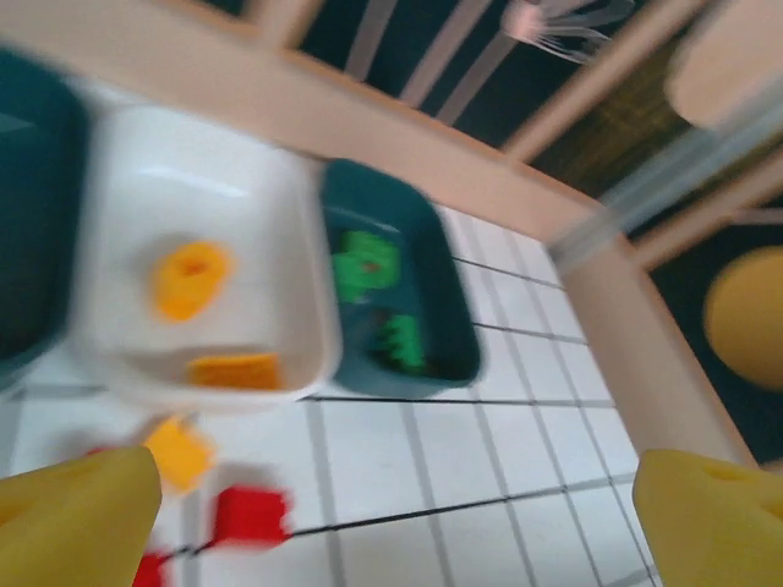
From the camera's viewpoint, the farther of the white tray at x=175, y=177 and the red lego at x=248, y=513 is the white tray.
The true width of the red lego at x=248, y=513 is 4.1 cm.
